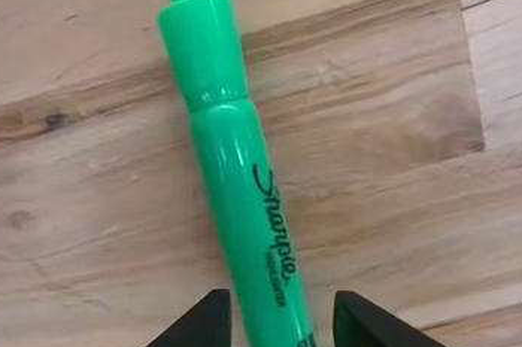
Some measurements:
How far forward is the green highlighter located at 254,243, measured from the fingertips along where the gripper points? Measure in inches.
0.3 inches
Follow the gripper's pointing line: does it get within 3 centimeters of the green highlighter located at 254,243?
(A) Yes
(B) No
(A) Yes
